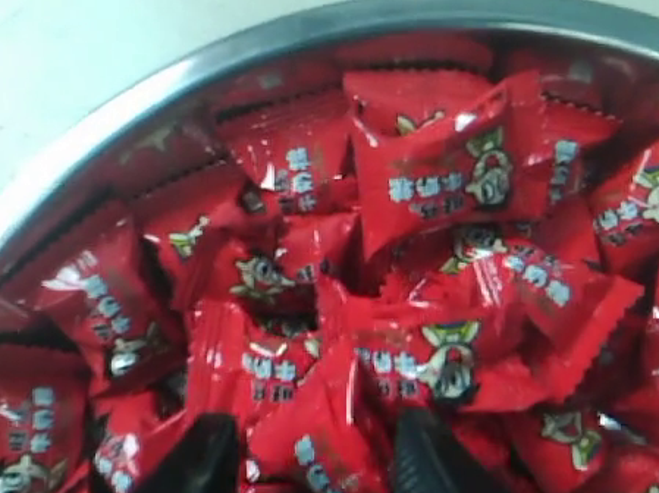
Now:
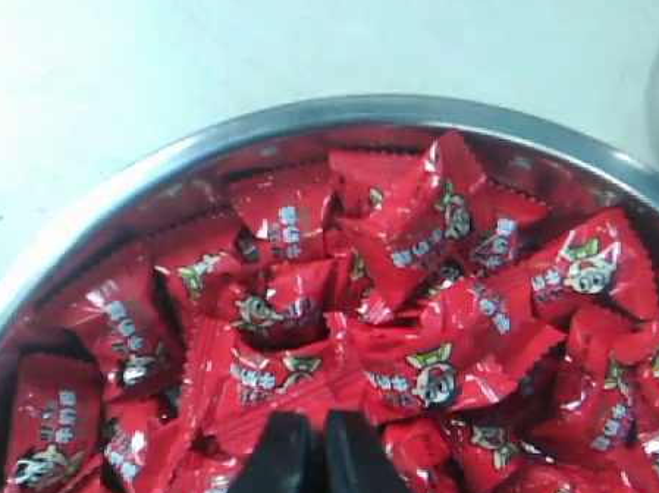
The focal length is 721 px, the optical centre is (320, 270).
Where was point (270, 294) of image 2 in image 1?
[280, 253]
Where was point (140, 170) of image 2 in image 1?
[109, 111]
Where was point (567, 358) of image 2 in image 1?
[656, 312]
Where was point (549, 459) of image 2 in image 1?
[640, 441]
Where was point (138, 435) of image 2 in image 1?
[130, 437]
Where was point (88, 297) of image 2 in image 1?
[60, 272]
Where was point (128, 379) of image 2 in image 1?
[116, 369]
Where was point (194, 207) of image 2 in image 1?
[186, 159]
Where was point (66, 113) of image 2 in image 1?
[31, 63]
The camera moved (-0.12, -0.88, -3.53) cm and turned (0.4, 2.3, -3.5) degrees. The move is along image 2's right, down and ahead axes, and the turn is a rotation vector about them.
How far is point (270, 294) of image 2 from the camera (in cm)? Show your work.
Match in image 1: (280, 253)
Lens distortion: small
Corrected for the turn = (280, 253) rotated by (-0.4, -2.3, 3.5) degrees = (252, 255)
Shift in y = 255 - 294 = -39 px
Pixels from centre = 255 - 270 = -15 px
Depth = (focal length * move down - pixels from centre * move ahead) / shift = (721 * (-0.88) - (-15) * (-3.53)) / (-39) = (-634.48 - 52.95) / (-39) = -687.43 / (-39) = 17.6 cm
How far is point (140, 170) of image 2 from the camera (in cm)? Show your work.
Match in image 1: (109, 111)
Lens distortion: small
Corrected for the turn = (109, 111) rotated by (-0.4, -2.3, 3.5) degrees = (88, 101)
Shift in y = 101 - 170 = -69 px
Pixels from centre = 101 - 270 = -169 px
Depth = (focal length * move down - pixels from centre * move ahead) / shift = (721 * (-0.88) - (-169) * (-3.53)) / (-69) = (-634.48 - 596.57) / (-69) = -1231.05 / (-69) = 17.8 cm
